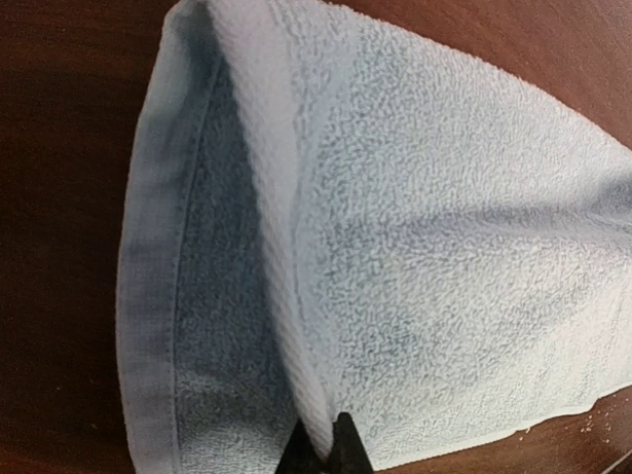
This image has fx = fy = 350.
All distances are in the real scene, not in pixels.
Q1. Give me the direct distance from the spot at pixel column 98, row 180 to the spot at pixel column 394, row 175.
A1. 0.084 metres

Q2. How far is the spot at pixel column 109, row 163 from me, looking through this camera?
A2. 0.079 metres

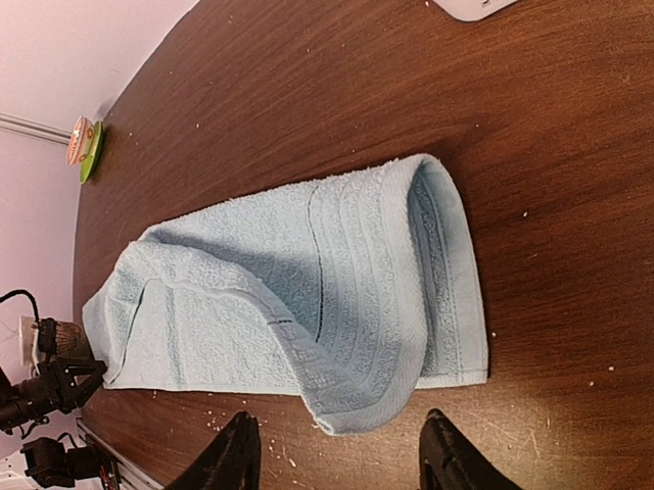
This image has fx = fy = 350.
Q3. Give me the direct distance from the spot at pixel column 453, row 307 to the spot at pixel column 253, row 102.
A3. 0.242 metres

Q4. How far is the spot at pixel column 489, row 206 from me, looking through this camera?
A4. 0.161 metres

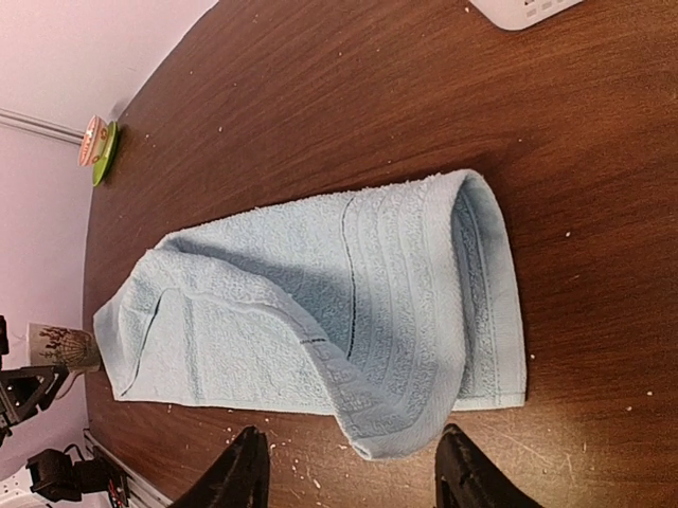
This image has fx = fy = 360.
Q5. Give me the direct distance from the spot at pixel column 551, row 368 to the spot at pixel column 70, row 21.
A5. 0.803 metres

Q6. How far is the spot at pixel column 275, row 303 from me, looking through this camera?
A6. 0.204 metres

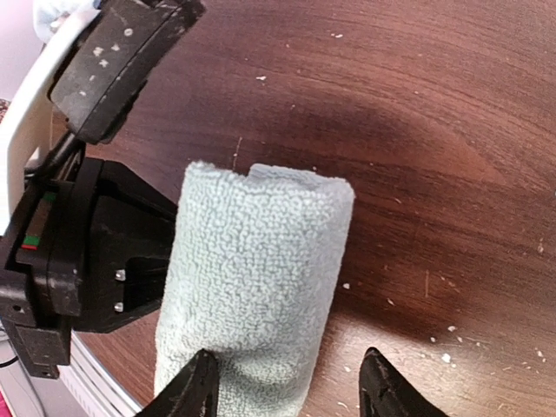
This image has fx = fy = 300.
Q7. Give me the direct distance from the spot at pixel column 475, row 114 to the spot at pixel column 372, row 369.
A7. 0.111 metres

Q8. How far is the spot at pixel column 125, row 65 from me, looking through this camera?
A8. 0.062 metres

